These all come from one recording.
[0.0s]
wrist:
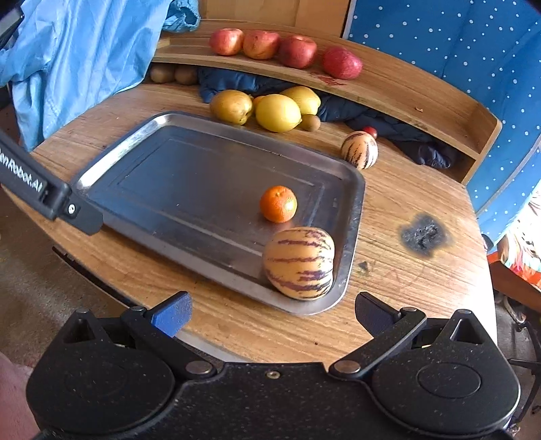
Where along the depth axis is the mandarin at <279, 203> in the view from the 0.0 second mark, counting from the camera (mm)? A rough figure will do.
220 millimetres.
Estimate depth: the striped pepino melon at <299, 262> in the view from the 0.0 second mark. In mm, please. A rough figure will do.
158 millimetres.
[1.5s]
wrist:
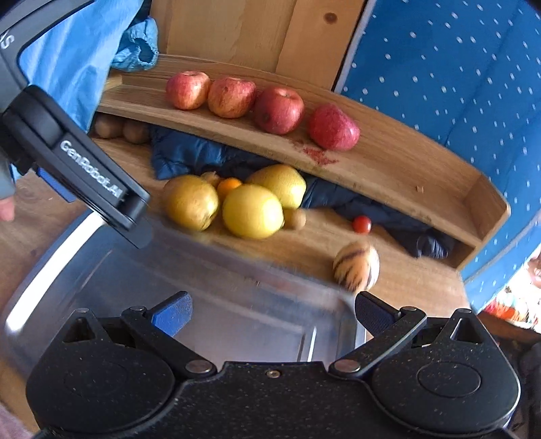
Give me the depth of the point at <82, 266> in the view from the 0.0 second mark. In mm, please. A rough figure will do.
180 millimetres.
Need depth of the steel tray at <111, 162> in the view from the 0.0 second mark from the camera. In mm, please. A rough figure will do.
256 millimetres.
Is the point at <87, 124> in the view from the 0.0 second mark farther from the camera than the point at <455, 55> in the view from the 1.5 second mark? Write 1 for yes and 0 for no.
1
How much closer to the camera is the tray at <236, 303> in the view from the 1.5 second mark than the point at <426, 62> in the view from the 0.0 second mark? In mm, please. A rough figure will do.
103 millimetres.
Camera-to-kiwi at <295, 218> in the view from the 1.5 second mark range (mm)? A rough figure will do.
286 millimetres.
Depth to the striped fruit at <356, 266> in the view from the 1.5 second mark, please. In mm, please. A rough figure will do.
232 millimetres.
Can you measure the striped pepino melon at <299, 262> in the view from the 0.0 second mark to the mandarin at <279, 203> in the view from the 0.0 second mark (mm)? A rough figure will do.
76 millimetres.
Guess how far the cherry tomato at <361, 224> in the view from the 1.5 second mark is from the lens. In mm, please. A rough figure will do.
320 millimetres.
